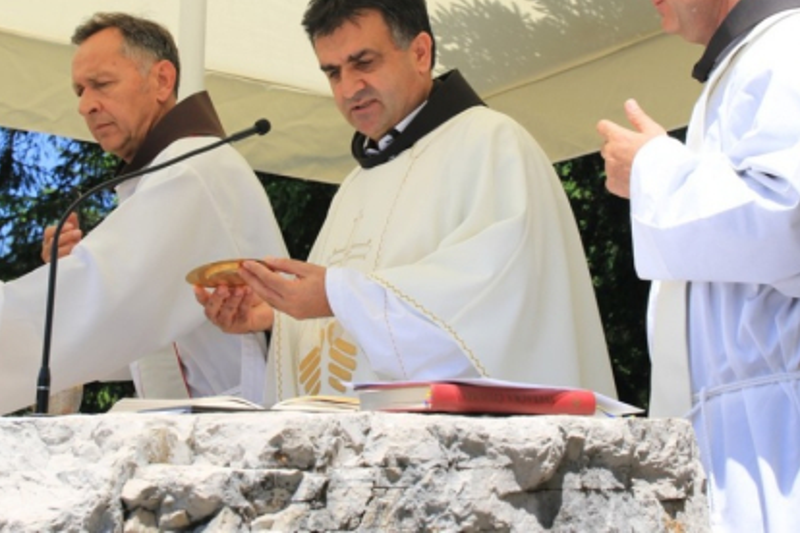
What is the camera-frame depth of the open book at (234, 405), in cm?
223.0
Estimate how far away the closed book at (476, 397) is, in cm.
215.8
